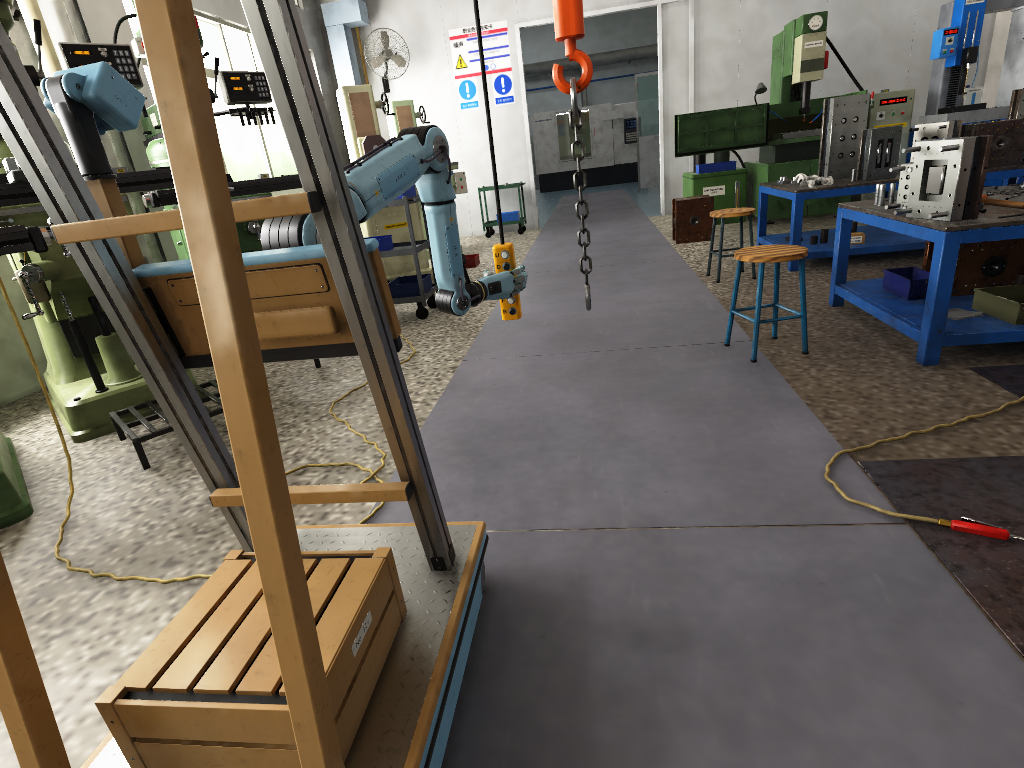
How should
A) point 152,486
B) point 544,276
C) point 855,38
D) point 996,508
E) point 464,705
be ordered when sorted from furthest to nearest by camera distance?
point 855,38 > point 544,276 > point 152,486 > point 996,508 > point 464,705

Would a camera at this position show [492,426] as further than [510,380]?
No

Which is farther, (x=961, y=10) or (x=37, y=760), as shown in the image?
(x=961, y=10)

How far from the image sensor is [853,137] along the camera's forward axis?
409.0cm

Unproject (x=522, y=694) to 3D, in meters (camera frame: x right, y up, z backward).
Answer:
(0.021, -0.617, -1.109)

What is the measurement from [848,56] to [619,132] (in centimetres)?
865.1

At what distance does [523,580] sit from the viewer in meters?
1.408

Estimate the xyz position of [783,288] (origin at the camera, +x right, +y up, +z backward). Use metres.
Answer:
(1.769, 0.622, -3.636)

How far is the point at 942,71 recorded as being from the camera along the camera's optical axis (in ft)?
17.555

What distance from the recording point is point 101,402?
8.690ft

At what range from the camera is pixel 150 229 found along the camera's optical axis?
812 millimetres

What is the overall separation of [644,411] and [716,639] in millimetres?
1125

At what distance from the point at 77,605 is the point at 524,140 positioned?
7502mm

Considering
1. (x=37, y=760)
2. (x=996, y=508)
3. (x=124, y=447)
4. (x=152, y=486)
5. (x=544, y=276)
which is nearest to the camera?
(x=37, y=760)

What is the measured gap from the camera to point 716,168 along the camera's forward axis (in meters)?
6.284

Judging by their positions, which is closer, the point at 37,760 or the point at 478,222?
the point at 37,760

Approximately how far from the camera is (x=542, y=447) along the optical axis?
2.037m

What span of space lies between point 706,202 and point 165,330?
5.371m

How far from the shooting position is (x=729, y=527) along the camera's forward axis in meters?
1.505

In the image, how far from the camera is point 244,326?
1.890 ft

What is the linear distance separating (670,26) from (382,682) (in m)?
8.156

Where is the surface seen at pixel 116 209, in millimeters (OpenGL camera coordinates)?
(-664, 293, -938)

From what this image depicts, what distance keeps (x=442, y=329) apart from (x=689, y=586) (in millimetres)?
2668
